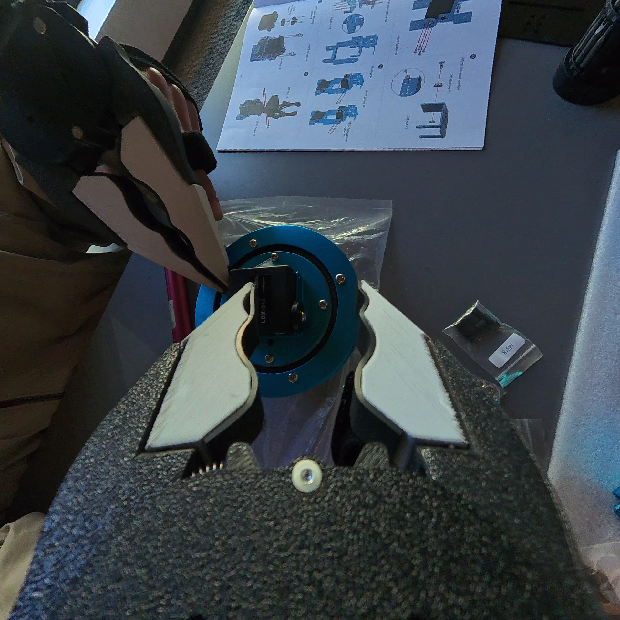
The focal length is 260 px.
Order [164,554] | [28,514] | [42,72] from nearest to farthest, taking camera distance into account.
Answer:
[164,554]
[42,72]
[28,514]

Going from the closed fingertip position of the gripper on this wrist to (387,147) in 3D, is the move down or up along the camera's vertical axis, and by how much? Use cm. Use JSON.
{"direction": "up", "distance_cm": 14.9}

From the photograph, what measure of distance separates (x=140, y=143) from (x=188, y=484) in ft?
0.552

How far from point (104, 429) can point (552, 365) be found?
273mm

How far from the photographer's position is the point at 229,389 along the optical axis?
74 mm

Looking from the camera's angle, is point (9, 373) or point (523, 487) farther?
point (9, 373)

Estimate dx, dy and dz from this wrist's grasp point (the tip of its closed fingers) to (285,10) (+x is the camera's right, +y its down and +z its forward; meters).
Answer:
(-0.030, -0.357, 0.172)

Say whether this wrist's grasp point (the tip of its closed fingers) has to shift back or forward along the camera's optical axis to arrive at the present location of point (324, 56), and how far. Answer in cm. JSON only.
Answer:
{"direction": "forward", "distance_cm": 14.9}

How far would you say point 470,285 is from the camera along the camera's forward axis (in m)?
0.222

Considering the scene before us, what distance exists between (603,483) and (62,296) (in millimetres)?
518

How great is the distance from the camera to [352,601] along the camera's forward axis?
0.038m

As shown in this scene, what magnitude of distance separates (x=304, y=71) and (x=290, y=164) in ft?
0.394

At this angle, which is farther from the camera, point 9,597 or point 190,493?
point 9,597

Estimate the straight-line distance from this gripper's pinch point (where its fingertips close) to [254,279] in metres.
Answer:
0.033

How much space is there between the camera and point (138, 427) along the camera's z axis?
0.211ft

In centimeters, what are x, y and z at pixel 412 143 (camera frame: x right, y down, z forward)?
(10.2, -16.6, 25.9)

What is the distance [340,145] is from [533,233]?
20.0 centimetres

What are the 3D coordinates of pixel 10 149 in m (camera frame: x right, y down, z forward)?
(-0.308, -0.166, 0.268)

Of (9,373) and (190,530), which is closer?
(190,530)

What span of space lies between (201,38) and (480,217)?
6.789ft

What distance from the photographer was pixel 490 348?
208 mm

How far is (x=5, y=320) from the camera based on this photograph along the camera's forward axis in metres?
0.262

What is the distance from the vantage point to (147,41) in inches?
52.51

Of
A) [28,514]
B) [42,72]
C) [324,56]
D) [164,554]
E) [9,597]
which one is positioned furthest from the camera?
[324,56]

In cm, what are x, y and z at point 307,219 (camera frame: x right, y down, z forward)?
(-0.3, -9.3, 26.9)

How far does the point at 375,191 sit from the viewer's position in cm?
25.9

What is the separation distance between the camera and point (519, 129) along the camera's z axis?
0.781 feet
